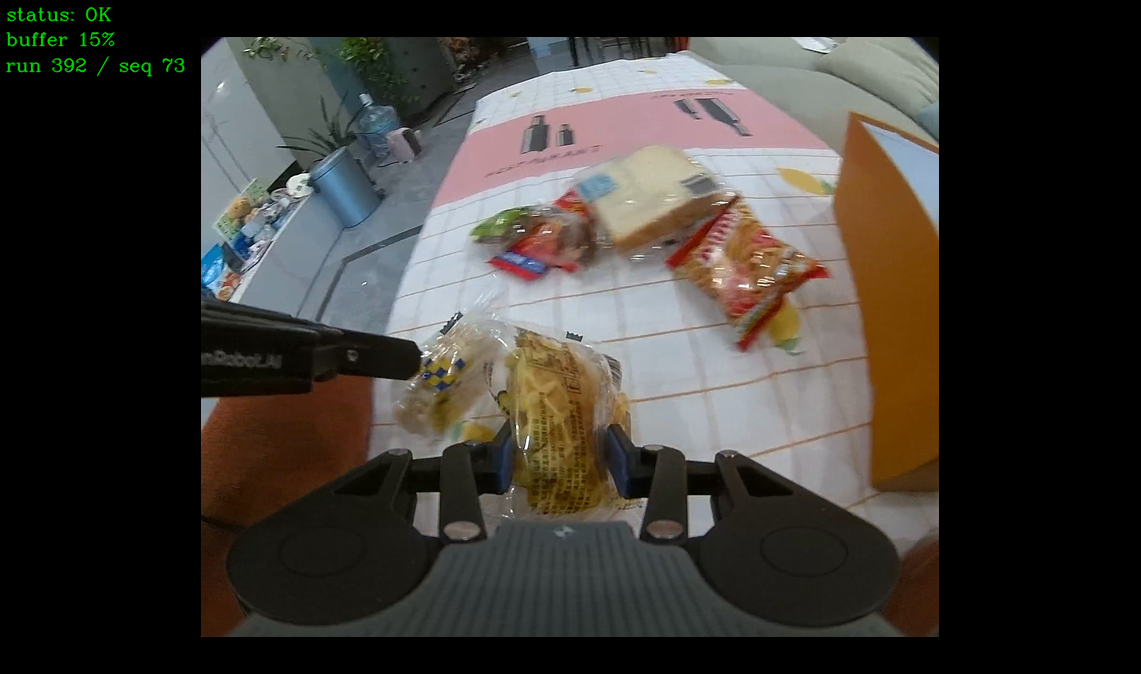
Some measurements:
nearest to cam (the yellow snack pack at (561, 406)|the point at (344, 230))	yellow snack pack at (561, 406)
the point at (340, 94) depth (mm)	1528
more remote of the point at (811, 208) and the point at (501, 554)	point at (811, 208)
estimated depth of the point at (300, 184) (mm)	1216
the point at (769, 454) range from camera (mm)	176
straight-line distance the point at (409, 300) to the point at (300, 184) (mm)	1662
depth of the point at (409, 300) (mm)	341
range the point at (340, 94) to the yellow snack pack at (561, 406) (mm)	2793
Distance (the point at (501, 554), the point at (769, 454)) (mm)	187
